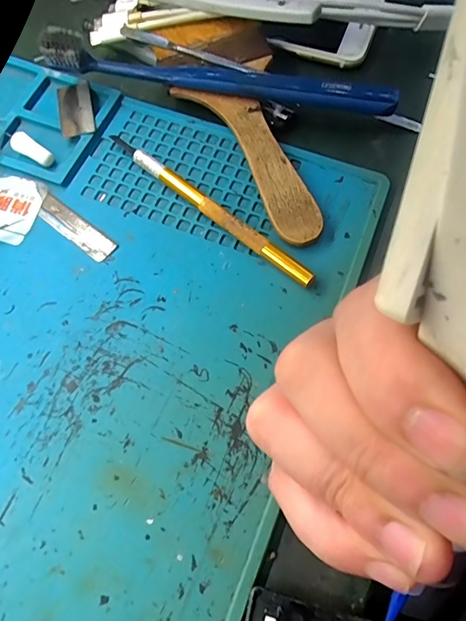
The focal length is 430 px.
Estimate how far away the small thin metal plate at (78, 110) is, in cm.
24.3
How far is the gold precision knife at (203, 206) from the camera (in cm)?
21.9
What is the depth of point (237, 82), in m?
0.229
